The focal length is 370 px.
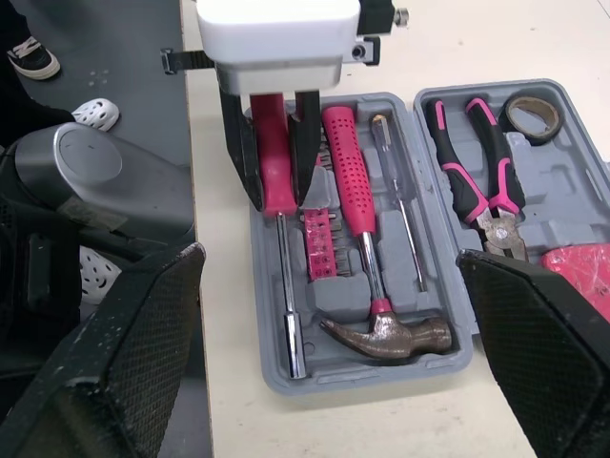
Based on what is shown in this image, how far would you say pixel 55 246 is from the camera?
1.004 feet

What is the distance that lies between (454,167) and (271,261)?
0.142 metres

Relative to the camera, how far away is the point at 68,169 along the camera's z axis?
0.332 meters

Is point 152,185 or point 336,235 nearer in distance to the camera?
point 336,235

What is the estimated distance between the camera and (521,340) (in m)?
0.074

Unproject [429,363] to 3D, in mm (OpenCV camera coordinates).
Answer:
(68, 73, 209)

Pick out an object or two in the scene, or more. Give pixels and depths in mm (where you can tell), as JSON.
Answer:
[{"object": "rounded pink tape measure", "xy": [580, 278], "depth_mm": 227}, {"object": "ring-shaped black tape roll", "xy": [531, 114]}]

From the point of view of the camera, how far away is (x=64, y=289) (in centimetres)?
30.5

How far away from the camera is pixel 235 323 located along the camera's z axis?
0.231 metres

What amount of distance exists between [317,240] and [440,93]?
154 mm

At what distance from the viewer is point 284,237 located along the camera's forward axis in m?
0.239

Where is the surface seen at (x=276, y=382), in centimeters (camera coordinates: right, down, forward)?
(-1.7, 8.2, 20.3)

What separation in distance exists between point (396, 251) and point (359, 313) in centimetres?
4.6

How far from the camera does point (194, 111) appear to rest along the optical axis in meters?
0.295

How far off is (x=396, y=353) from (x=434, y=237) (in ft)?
0.250

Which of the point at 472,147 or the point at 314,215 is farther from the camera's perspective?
the point at 472,147

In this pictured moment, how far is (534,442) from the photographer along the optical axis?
0.234ft
